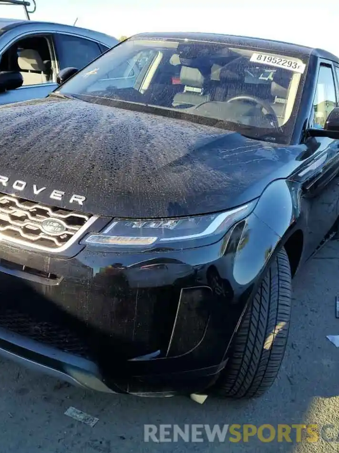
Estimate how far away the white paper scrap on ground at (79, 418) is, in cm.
212.1
